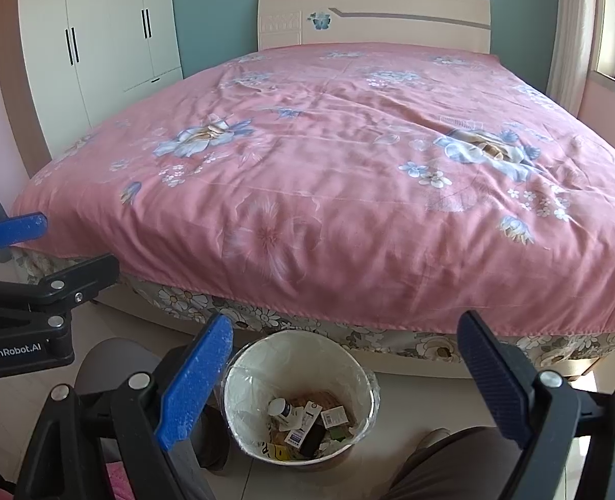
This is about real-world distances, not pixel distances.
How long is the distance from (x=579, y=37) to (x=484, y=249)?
2.047 metres

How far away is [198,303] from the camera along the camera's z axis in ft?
1.828

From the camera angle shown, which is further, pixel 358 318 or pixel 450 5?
pixel 450 5

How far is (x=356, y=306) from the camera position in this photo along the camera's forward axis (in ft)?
1.378

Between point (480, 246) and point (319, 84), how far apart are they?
0.830 metres

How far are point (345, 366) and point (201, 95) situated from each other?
3.424 ft

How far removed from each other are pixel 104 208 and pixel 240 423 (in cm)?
44.6

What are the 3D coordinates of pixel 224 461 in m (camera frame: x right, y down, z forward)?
(-0.210, 0.495, 0.594)

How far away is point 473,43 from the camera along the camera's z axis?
65.58 inches

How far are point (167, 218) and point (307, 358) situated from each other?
37.7 cm

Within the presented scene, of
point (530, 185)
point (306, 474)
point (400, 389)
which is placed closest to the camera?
point (530, 185)

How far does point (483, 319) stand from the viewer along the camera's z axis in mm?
374

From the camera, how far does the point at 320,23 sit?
1902 millimetres

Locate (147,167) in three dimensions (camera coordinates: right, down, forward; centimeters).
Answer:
(-32.4, -15.8, 55.4)

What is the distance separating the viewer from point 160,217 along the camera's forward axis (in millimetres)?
461

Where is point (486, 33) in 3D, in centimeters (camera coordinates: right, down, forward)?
(124.8, -156.4, 158.4)

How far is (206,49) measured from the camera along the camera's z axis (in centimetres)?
231.6

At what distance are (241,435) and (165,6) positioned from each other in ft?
10.257

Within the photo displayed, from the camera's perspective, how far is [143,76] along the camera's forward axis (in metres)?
2.068

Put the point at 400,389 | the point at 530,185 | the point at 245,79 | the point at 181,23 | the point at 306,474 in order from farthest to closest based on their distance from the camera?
the point at 181,23, the point at 245,79, the point at 400,389, the point at 306,474, the point at 530,185

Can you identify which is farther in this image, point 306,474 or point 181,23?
point 181,23

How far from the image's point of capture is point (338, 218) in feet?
1.322

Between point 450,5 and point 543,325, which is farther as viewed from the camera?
point 450,5
